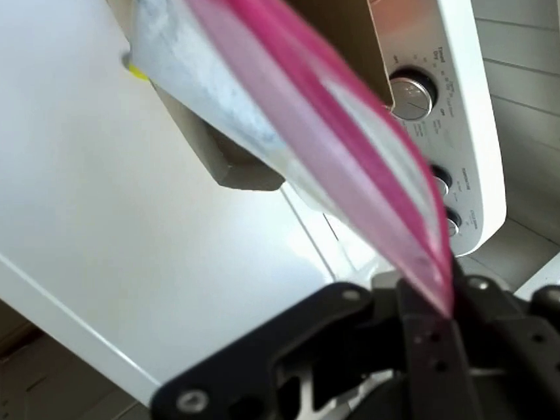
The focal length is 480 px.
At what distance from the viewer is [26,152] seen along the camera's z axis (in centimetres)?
56.3

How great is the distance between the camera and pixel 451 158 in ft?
2.13

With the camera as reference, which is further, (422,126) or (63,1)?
(422,126)

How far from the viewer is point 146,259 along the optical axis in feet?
2.22

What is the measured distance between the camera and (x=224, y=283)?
2.459 ft

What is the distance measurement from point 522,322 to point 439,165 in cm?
60.5

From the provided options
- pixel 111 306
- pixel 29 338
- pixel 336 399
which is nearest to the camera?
pixel 336 399

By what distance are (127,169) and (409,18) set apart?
0.38 metres

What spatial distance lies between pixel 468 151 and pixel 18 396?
1.44 metres

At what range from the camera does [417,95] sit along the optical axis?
579 mm

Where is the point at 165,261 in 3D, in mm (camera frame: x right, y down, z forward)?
(-158, 71, 690)

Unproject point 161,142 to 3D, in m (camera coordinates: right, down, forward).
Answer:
(-0.146, -0.084, 0.619)

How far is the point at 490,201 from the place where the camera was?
68.9 cm

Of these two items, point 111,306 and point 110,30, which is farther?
point 111,306

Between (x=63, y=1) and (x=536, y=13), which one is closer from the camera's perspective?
(x=63, y=1)

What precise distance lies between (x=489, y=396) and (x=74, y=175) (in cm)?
58.5

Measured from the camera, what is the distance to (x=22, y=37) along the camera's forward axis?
1.699 ft

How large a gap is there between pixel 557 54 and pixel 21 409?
5.147ft

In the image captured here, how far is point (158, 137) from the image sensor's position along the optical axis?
2.021ft

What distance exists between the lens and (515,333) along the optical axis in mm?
93

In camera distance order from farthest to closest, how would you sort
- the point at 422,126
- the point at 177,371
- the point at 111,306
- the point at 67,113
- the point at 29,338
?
the point at 29,338 > the point at 177,371 > the point at 111,306 > the point at 422,126 > the point at 67,113

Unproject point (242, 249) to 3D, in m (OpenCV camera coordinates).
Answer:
(-0.055, 0.060, 0.736)
